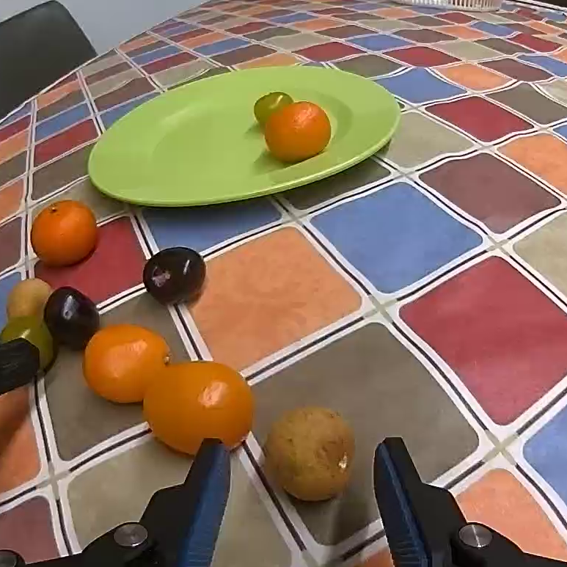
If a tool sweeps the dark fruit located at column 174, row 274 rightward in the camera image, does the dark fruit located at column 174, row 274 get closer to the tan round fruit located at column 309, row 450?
yes
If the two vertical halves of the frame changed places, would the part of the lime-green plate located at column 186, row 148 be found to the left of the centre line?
no
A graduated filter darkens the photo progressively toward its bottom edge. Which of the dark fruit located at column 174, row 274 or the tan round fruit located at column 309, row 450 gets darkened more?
the tan round fruit
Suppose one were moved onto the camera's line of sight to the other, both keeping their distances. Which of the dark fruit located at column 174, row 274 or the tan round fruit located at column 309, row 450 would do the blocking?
the tan round fruit
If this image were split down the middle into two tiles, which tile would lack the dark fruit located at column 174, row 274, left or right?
right
